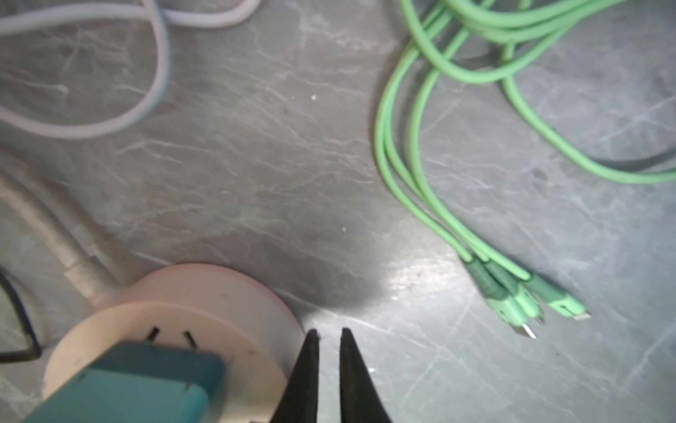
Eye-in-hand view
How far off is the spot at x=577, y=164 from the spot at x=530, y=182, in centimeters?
1.8 centimeters.
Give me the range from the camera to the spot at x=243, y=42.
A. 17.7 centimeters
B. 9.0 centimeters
B
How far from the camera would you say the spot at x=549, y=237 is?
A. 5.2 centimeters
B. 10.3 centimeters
B
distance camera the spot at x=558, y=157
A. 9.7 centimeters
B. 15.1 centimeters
A
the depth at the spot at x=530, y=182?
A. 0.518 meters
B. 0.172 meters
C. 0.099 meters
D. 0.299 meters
C
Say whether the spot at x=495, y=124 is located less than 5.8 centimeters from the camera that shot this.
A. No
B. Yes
A
